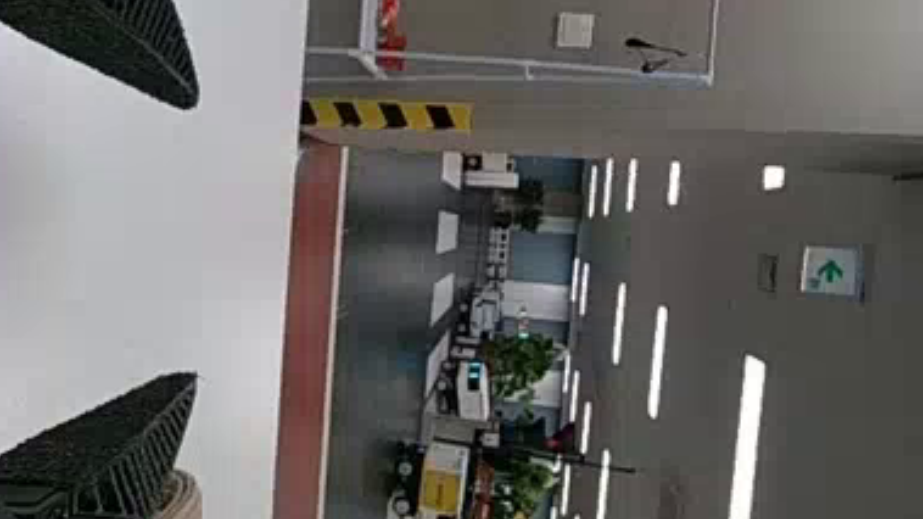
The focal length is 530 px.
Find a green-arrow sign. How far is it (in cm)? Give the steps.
Position in the image: (834, 271)
Edges: (831, 247), (831, 293)
Size in pixels = 293 − 247 = 46 px
Physical size ≈ 22.7 cm
Depth = focal length × physical size ÷ size in pixels = 530 × 22.7 ÷ 46 = 261.5 cm
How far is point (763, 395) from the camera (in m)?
3.494
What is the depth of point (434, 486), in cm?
502.6
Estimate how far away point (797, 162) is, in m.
2.252
